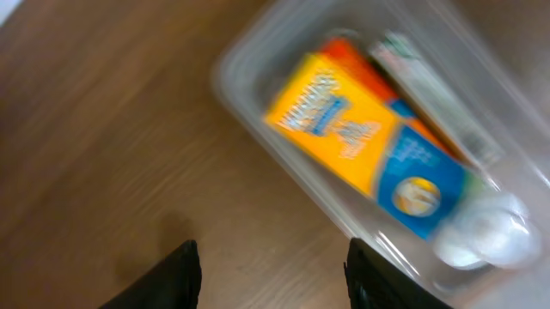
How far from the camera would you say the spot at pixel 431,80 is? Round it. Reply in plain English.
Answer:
21 cm, roughly.
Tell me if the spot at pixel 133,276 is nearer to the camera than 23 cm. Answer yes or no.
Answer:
no
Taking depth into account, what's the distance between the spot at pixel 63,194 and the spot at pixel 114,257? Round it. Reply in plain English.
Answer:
Somewhere around 9 cm.
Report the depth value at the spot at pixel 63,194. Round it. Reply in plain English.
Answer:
Close to 31 cm.
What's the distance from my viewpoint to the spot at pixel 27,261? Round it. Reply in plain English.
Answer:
32 cm from the camera.
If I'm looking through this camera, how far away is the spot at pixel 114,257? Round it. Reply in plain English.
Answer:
Close to 31 cm.
